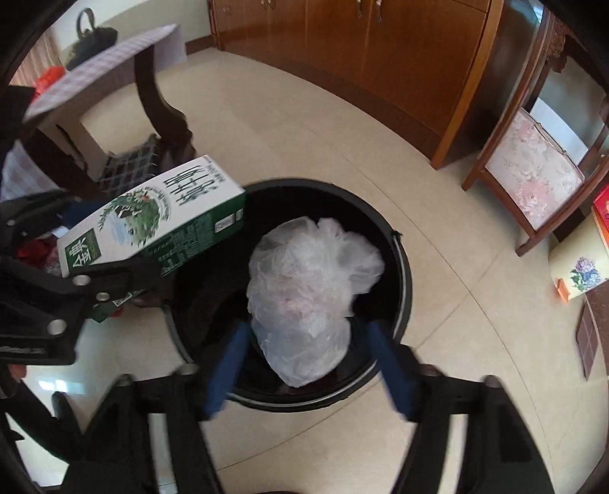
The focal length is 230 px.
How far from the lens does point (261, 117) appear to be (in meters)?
0.740

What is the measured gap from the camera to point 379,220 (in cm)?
23.7

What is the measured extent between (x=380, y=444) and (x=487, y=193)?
0.806m

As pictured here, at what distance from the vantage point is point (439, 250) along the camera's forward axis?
0.505 meters

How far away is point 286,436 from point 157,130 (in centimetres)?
79.9

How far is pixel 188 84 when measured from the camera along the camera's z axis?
1013 millimetres

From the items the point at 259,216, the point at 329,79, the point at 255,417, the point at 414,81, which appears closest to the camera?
the point at 259,216

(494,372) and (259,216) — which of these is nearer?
(259,216)

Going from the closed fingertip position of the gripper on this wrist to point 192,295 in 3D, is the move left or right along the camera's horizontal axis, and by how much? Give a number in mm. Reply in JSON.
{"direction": "left", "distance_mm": 134}

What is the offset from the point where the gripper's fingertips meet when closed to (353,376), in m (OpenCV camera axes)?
(0.036, 0.056, 0.042)

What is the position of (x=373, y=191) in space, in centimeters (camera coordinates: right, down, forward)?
(17.4, -18.5, 57.7)

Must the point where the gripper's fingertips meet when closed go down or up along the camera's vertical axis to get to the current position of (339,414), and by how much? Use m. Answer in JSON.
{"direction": "down", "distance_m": 0.240}

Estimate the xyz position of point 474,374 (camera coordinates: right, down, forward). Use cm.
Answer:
(36.7, 24.8, 37.4)

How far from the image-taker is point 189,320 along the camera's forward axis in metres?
0.225

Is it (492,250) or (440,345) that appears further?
(492,250)

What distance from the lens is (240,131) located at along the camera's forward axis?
2.297ft

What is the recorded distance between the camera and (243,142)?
2.189 ft

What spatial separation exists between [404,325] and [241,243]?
22.7cm

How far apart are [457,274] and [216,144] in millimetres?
813

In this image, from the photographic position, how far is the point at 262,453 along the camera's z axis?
318 millimetres

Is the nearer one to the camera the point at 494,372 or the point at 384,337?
the point at 384,337

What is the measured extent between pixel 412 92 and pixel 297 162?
440 millimetres

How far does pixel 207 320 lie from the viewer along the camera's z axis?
262 millimetres

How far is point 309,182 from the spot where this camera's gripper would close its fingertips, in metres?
0.182

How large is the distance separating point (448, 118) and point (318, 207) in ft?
1.844

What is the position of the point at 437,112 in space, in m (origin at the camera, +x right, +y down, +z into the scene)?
(0.383, -0.442, 0.504)

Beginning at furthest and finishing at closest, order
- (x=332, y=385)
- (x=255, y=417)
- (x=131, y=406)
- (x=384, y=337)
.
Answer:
(x=255, y=417)
(x=332, y=385)
(x=384, y=337)
(x=131, y=406)
